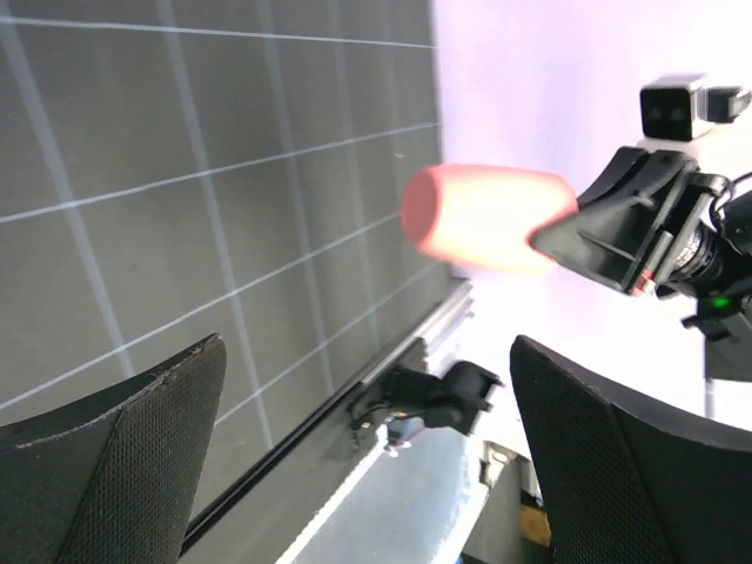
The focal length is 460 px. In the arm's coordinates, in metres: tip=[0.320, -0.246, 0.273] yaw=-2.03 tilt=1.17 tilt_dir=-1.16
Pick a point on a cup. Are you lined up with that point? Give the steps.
Cup: pixel (482, 216)
Where the gripper would land if lowered vertically: (28, 290)
Offset right in the image: about 0.160 m
Offset up in the image: about 0.047 m
Image right, in the arm's axes = (cos(yaw), sin(yaw)) = (cos(-2.03), sin(-2.03)) = (-0.443, -0.896)
Image up, in the arm's axes = (-sin(yaw), cos(yaw)) = (0.896, -0.443)
Move = offset right * image right + offset up * image up = 0.160 * (-0.443, -0.896) + 0.047 * (0.896, -0.443) = (-0.029, -0.164) m
New position = tip + move = (0.320, -0.246) + (-0.029, -0.164) = (0.291, -0.410) m
Distance to move = sqrt((-0.029)^2 + (-0.164)^2) = 0.167 m
Lined up (within 0.02 m)? 0.167 >= 0.02, so no
